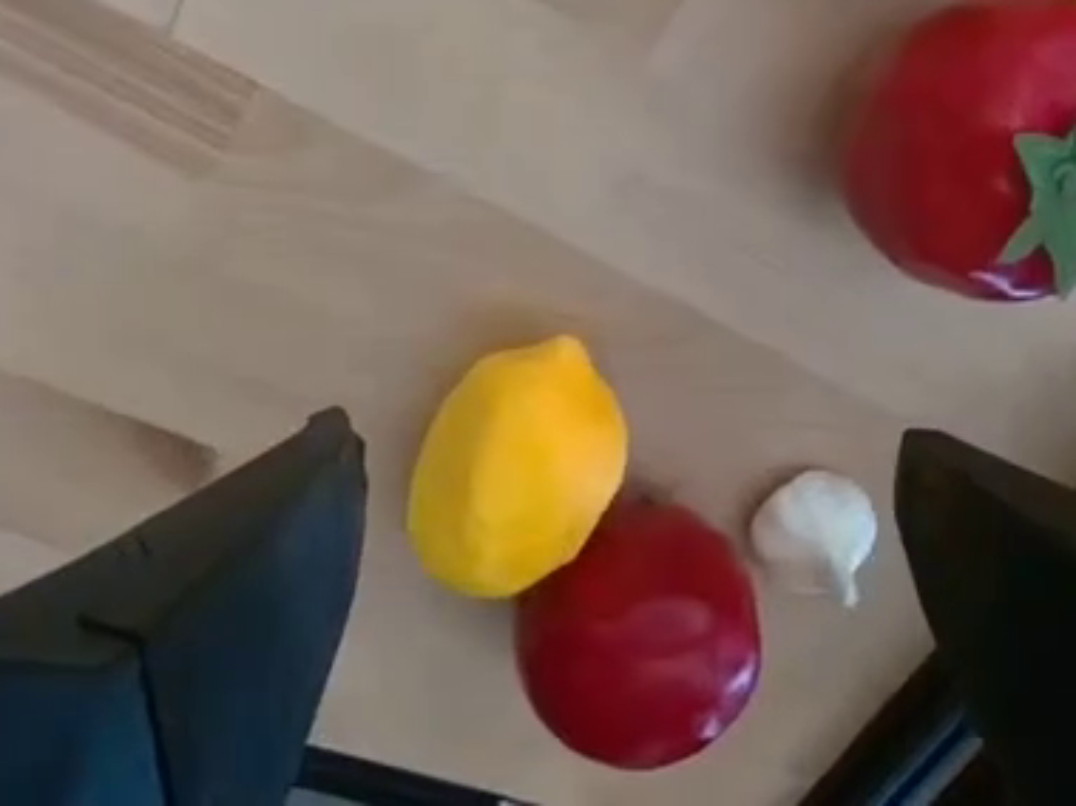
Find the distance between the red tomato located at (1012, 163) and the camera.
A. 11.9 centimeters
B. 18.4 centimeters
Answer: B
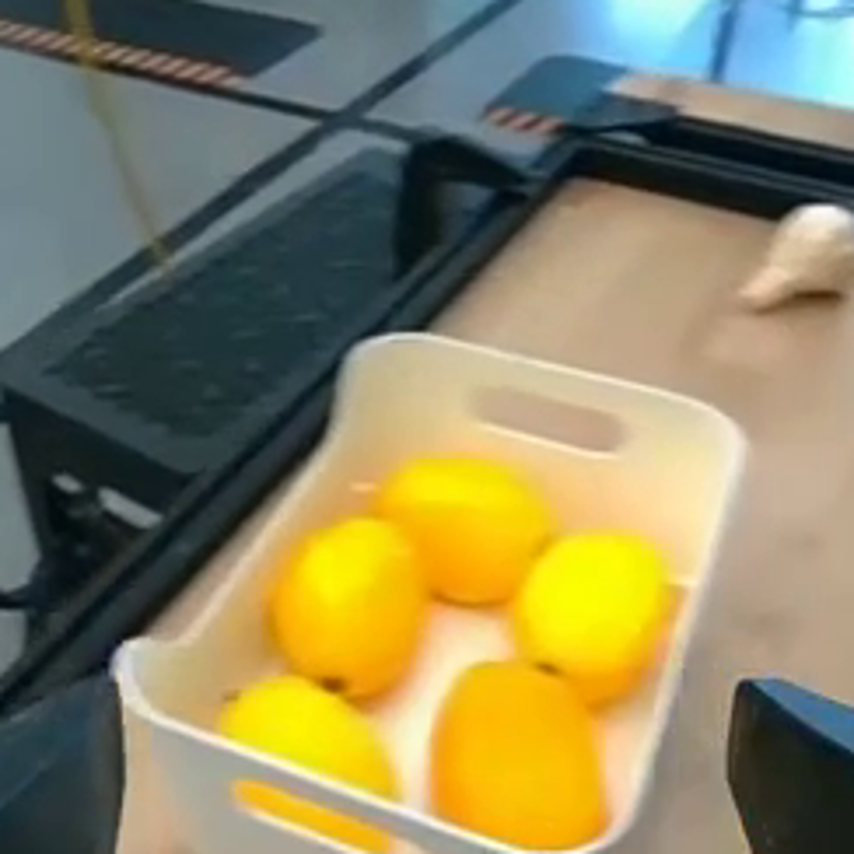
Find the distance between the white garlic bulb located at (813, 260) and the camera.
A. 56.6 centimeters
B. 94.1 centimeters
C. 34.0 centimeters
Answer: A
